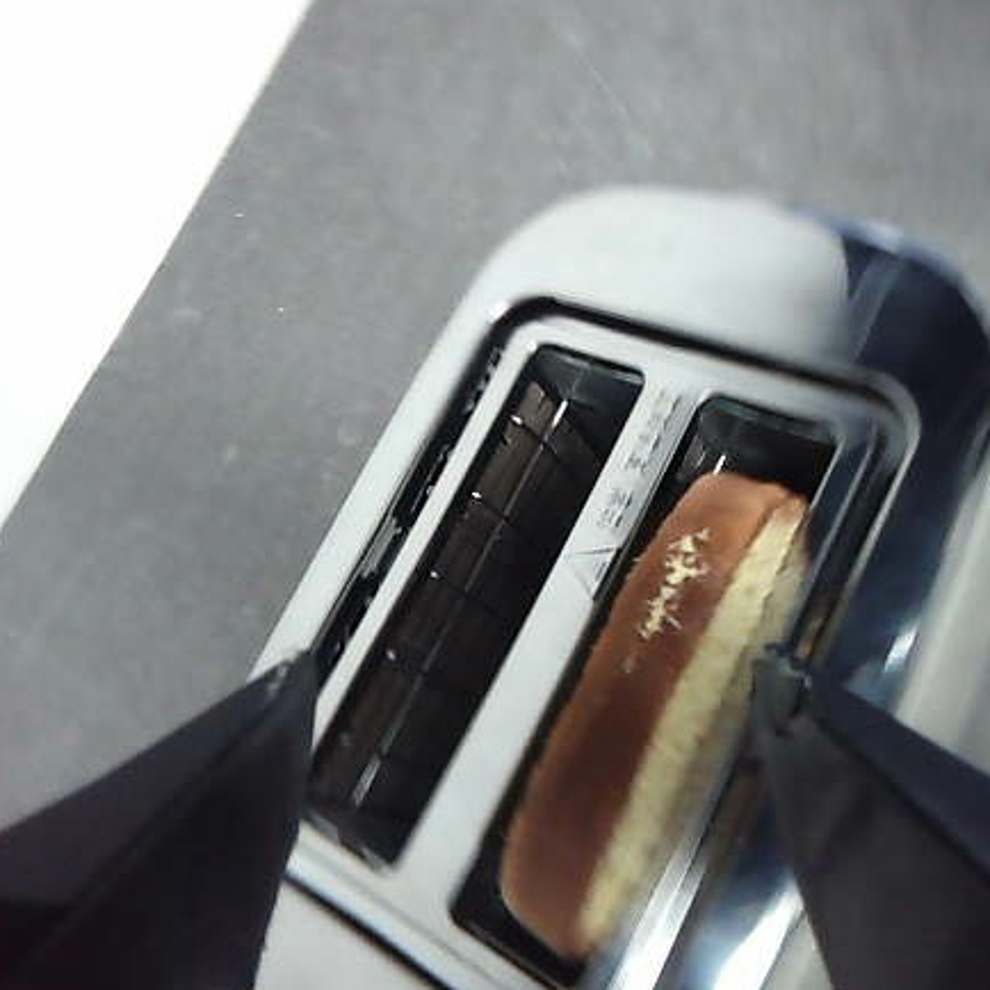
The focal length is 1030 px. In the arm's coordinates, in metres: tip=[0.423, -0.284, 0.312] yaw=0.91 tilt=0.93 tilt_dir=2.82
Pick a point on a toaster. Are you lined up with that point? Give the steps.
Toaster: pixel (653, 336)
Spot straight below the gripper: (751, 824)
Error right in the image ≈ -0.011 m
Error up in the image ≈ 0.125 m
Image right, in the arm's axes = (cos(yaw), sin(yaw)) = (cos(0.91), sin(0.91)) = (0.614, 0.790)
Image up, in the arm's axes = (-sin(yaw), cos(yaw)) = (-0.790, 0.614)
Move = error right * image right + error up * image up = -0.011 * (0.614, 0.790) + 0.125 * (-0.790, 0.614) = (-0.106, 0.068) m
Goal = tip + move = (0.423, -0.284) + (-0.106, 0.068) = (0.317, -0.216) m
Distance to move = sqrt((-0.106)^2 + 0.068^2) = 0.126 m
Lined up (within 0.02 m)? 0.126 >= 0.02, so no
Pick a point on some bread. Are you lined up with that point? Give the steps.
Bread: pixel (653, 710)
Spot straight below the gripper: (751, 824)
Error right in the image ≈ -0.007 m
Error up in the image ≈ 0.014 m
Image right, in the arm's axes = (cos(yaw), sin(yaw)) = (cos(0.91), sin(0.91)) = (0.614, 0.790)
Image up, in the arm's axes = (-sin(yaw), cos(yaw)) = (-0.790, 0.614)
Move = error right * image right + error up * image up = -0.007 * (0.614, 0.790) + 0.014 * (-0.790, 0.614) = (-0.015, 0.003) m
Goal = tip + move = (0.423, -0.284) + (-0.015, 0.003) = (0.408, -0.281) m
Distance to move = sqrt((-0.015)^2 + 0.003^2) = 0.015 m
Lined up (within 0.02 m)? 0.015 < 0.02, so yes
